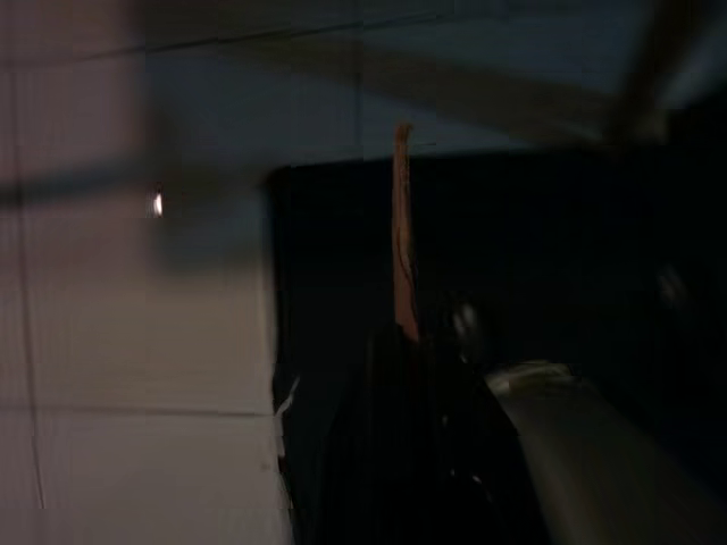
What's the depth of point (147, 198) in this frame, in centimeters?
Approx. 74.6cm
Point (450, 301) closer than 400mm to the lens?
No
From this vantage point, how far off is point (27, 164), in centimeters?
Approx. 78.9cm
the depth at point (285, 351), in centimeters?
Approx. 69.9cm
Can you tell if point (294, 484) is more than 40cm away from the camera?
Yes
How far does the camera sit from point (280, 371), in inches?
Approx. 27.6in
